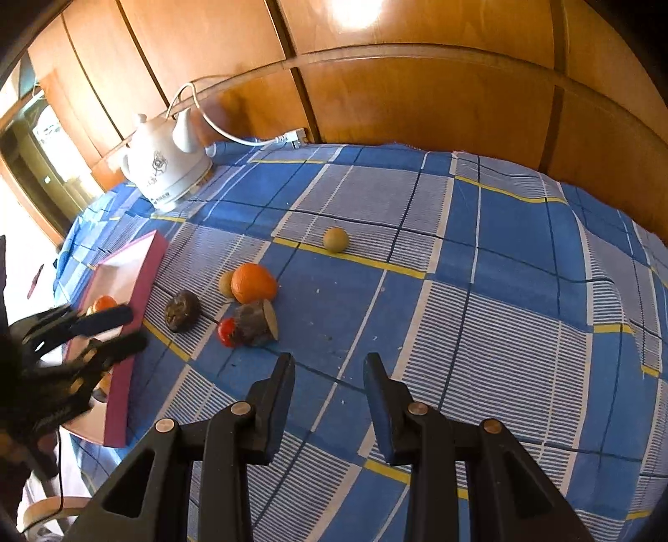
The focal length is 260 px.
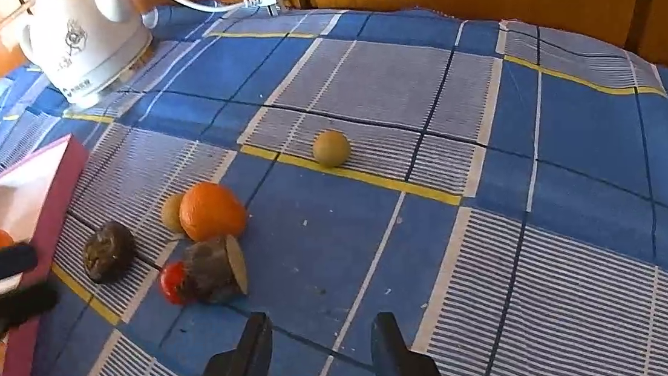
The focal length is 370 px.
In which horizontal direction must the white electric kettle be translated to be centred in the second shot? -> Right.
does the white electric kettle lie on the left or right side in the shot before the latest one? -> Left.
